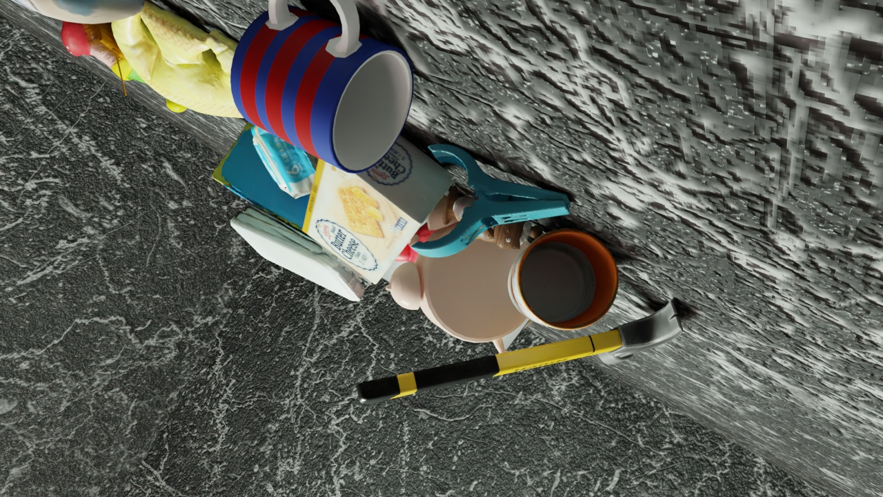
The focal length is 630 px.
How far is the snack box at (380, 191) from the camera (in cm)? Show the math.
Opposite edges: (409, 143), (327, 250)
Physical size ≈ 13.1 cm
Size in pixels = √((409 - 327)² + (250 - 143)²) = 135 px
Depth = focal length × physical size / size in pixels = 630 × 13.1 / 135 = 61.1 cm
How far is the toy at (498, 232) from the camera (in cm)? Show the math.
Opposite edges: (442, 204), (533, 231)
Physical size ≈ 9.0 cm
Size in pixels = √((533 - 442)² + (231 - 204)²) = 95 px
Depth = focal length × physical size / size in pixels = 630 × 9.0 / 95 = 59.7 cm
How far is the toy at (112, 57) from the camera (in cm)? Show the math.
Opposite edges: (61, 30), (185, 108)
Physical size ≈ 16.7 cm
Size in pixels = √((185 - 61)² + (108 - 30)²) = 146 px
Depth = focal length × physical size / size in pixels = 630 × 16.7 / 146 = 72.1 cm
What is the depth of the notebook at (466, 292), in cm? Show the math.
Opposite edges: (387, 290), (510, 291)
Physical size ≈ 15.3 cm
Size in pixels = √((510 - 387)² + (291 - 290)²) = 123 px
Depth = focal length × physical size / size in pixels = 630 × 15.3 / 123 = 78.4 cm
